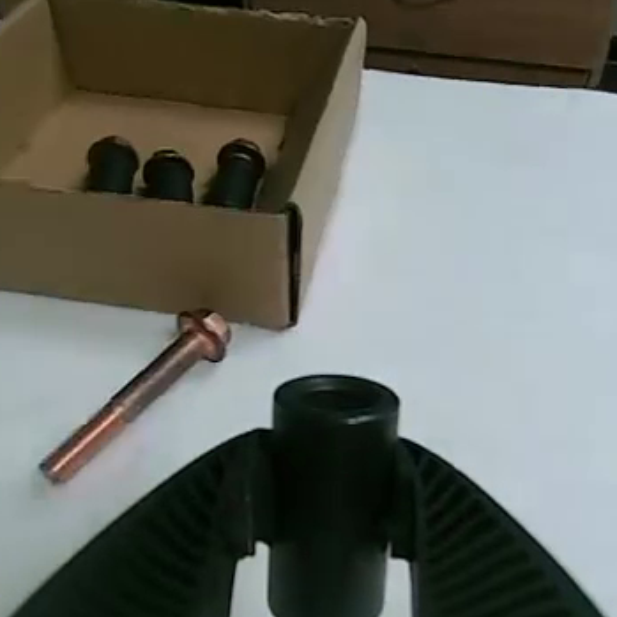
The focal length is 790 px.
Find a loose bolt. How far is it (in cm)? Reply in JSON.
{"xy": [138, 396], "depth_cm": 25.0}
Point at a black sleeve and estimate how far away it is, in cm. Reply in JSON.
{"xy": [331, 446], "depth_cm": 12.3}
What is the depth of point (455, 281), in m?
0.313
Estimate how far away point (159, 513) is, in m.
0.110
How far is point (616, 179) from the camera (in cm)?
37.1
